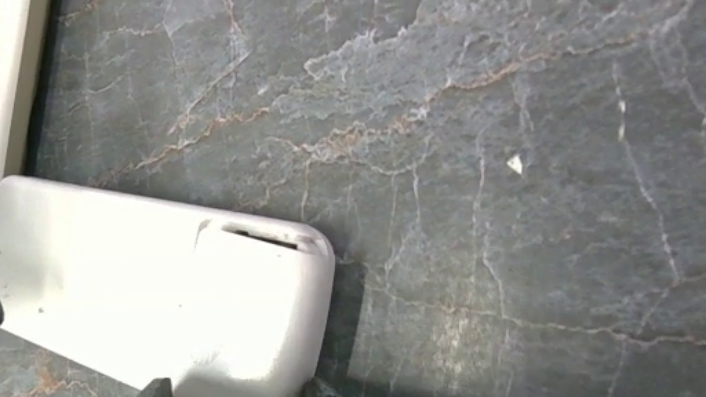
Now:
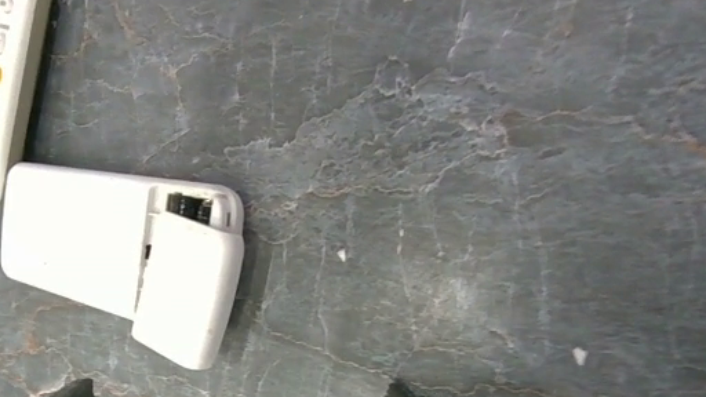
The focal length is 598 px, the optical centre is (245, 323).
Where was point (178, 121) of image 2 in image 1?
[233, 47]
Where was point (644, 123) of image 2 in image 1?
out of view
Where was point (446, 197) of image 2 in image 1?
[704, 31]
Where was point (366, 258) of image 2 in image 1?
[560, 159]
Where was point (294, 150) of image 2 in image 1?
[416, 36]
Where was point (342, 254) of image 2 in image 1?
[516, 162]
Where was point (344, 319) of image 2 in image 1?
[530, 259]
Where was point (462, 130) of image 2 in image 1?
out of view
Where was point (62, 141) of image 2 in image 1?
[76, 116]
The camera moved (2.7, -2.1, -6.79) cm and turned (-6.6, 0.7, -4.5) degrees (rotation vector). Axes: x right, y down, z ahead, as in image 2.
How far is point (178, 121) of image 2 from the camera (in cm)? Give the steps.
Match in image 1: (233, 47)
Lens distortion: small
Corrected for the turn = (233, 47) rotated by (6.6, -0.7, 4.5) degrees = (251, -42)
Disparity in y = -42 - 121 = -163 px
Pixels from centre = -42 - 323 = -365 px
Depth = (focal length · move down - pixels from centre · move ahead) / disparity = (598 · (-2.1) - (-365) · (-6.79)) / (-163) = (-1255.8 - 2478.35) / (-163) = -3734.15 / (-163) = 22.9 cm
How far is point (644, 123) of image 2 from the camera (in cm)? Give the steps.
Match in image 1: out of view, so can't triangulate
Depth ≈ 13.6 cm
